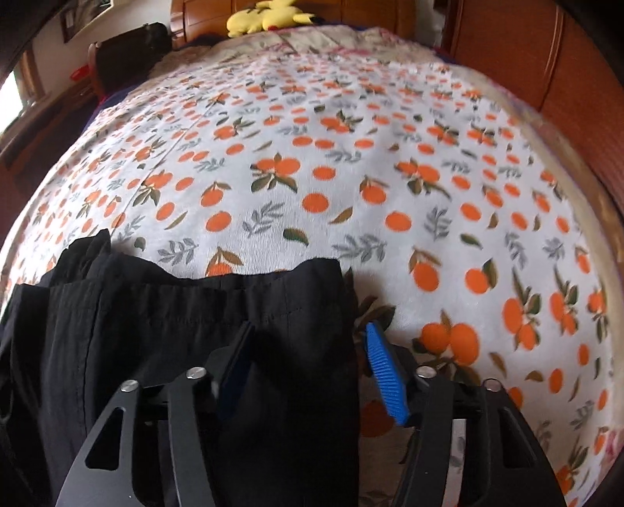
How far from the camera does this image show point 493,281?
143mm

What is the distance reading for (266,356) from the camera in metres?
0.108

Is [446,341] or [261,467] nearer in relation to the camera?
[261,467]

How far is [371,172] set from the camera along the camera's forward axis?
205 millimetres

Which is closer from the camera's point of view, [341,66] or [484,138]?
[484,138]

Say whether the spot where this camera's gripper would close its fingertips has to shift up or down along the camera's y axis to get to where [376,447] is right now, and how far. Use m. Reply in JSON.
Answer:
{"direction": "down", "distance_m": 0.061}

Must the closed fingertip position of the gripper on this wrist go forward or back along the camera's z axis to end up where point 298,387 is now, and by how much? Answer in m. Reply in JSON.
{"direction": "back", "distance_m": 0.029}

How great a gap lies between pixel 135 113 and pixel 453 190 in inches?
26.62

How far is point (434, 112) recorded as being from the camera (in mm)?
284

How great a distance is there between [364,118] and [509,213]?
20.9 cm

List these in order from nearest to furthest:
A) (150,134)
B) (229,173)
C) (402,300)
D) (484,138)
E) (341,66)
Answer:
(402,300)
(229,173)
(484,138)
(150,134)
(341,66)

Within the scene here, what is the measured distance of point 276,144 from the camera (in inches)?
9.16

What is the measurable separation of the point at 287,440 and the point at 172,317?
9.3cm

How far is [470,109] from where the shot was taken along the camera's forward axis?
279mm

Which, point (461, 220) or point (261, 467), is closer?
point (261, 467)

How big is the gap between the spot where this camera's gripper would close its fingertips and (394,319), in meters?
0.049

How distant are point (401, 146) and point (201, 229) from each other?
0.723ft

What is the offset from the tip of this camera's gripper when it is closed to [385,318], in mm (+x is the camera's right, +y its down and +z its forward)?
(42, -5, 7)

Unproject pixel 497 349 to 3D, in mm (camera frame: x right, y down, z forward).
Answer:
(125, 57, 118)

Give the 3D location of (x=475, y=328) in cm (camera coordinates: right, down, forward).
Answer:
(10.8, 4.2, 12.8)

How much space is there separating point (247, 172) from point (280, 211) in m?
0.065

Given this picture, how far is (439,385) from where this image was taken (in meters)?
0.063

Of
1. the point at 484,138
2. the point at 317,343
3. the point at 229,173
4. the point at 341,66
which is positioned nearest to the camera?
the point at 317,343

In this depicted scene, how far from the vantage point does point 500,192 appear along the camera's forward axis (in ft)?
0.613

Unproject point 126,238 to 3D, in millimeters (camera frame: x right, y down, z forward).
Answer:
(-178, -25, 178)

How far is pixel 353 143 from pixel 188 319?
226 millimetres

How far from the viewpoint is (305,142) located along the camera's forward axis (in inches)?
9.19
